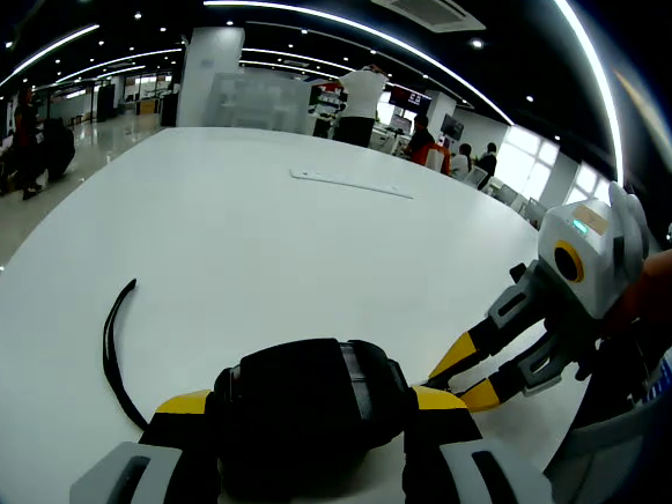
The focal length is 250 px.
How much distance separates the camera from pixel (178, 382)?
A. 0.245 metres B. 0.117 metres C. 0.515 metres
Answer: B. 0.117 metres
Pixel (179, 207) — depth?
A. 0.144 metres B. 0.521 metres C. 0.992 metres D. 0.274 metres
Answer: D. 0.274 metres
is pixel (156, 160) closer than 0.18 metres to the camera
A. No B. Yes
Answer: A. No
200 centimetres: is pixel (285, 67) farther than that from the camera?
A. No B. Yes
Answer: B. Yes
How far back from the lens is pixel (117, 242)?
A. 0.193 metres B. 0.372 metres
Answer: A. 0.193 metres
